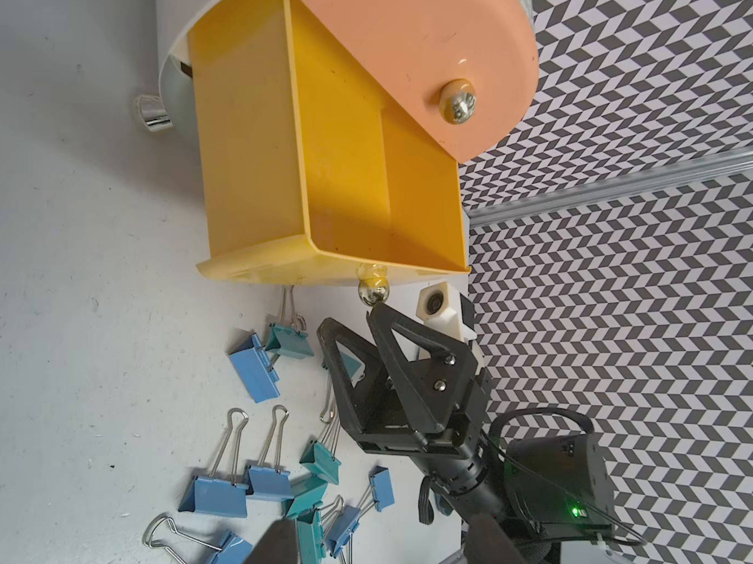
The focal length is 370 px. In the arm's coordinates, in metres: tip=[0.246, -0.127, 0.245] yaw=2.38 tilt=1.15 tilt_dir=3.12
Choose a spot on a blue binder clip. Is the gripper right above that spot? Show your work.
Blue binder clip: pixel (213, 495)
Going straight down, the gripper lands at: (26, 454)
Error right in the image ≈ 0.118 m
Error up in the image ≈ -0.042 m
Image right, in the arm's axes = (cos(yaw), sin(yaw)) = (cos(2.38), sin(2.38)) = (-0.724, 0.690)
Image up, in the arm's axes = (-sin(yaw), cos(yaw)) = (-0.690, -0.724)
Move = error right × image right + error up × image up = 0.118 × (-0.724, 0.690) + (-0.042) × (-0.690, -0.724) = (-0.056, 0.112) m
Target = tip + move = (0.246, -0.127) + (-0.056, 0.112) = (0.190, -0.015) m
Distance to move = √((-0.056)² + 0.112²) = 0.125 m
Lined up (within 0.02 m)? 0.125 ≥ 0.02, so no
